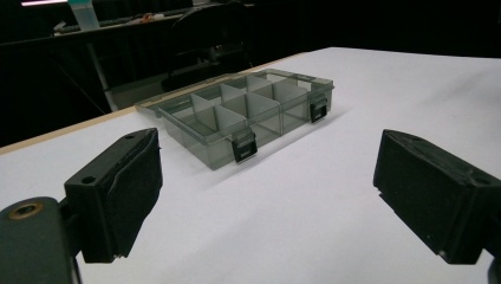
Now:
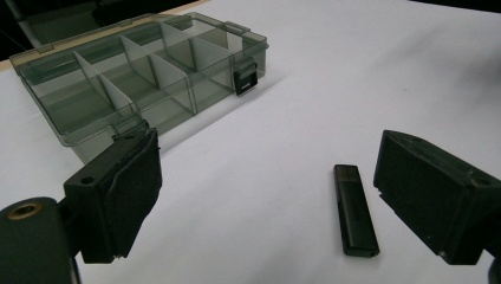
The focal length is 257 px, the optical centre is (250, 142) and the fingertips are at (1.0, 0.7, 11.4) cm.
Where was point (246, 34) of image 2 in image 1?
[314, 80]
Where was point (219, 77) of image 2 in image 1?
[295, 110]
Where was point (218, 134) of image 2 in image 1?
[301, 147]
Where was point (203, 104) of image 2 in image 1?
[286, 129]
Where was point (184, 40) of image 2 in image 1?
[268, 85]
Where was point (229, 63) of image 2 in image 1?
[307, 97]
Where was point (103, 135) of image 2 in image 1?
[226, 140]
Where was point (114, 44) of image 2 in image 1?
[214, 91]
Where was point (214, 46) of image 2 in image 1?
[293, 87]
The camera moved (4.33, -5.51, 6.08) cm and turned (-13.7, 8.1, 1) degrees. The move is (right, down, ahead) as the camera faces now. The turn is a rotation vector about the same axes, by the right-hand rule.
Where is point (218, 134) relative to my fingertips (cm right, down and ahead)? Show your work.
Same point in image 1: (301, 147)
Lens distortion: small
Without the rotation = (301, 147) rotated by (13.7, -8.1, -1) degrees = (264, 84)
Disparity in y = 84 - 134 = -50 px
Pixels from centre = 84 - 142 = -58 px
Depth = (focal length * move down - pixels from centre * move ahead) / disparity = (257 * (-5.51) - (-58) * 6.08) / (-50) = (-1416.07 - (-352.64)) / (-50) = -1063.43 / (-50) = 21.3 cm
Right of the camera = (x - centre x) * depth / focal length = (218 - 250) * 21.3 / 257 = -2.7 cm
Down from the camera = (y - centre y) * depth / focal length = (134 - 142) * 21.3 / 257 = -0.7 cm
From the fingertips = (right, down, depth) - fingertips = (-2.7, -0.7, 21.3) - (1.0, 0.7, 11.4) = (-3.7, -1.4, 9.9) cm
Would the fingertips close on that exact spot? no
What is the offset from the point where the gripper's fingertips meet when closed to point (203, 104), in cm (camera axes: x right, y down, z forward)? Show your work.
Same point in image 1: (286, 129)
Lens distortion: small
Without the rotation = (286, 129) rotated by (13.7, -8.1, -1) degrees = (249, 65)
Disparity in x = 249 - 203 = 46 px
Pixels from centre = 249 - 250 = -1 px
Depth = (focal length * move right - pixels from centre * move ahead) / disparity = (257 * 4.33 - (-1) * 6.08) / 46 = (1112.81 - (-6.08)) / 46 = 1118.89 / 46 = 24.3 cm
Right of the camera = (x - centre x) * depth / focal length = (203 - 250) * 24.3 / 257 = -4.4 cm
Down from the camera = (y - centre y) * depth / focal length = (104 - 142) * 24.3 / 257 = -3.6 cm
From the fingertips = (right, down, depth) - fingertips = (-4.4, -3.6, 24.3) - (1.0, 0.7, 11.4) = (-5.4, -4.3, 12.9) cm
Would the fingertips close on that exact spot? no
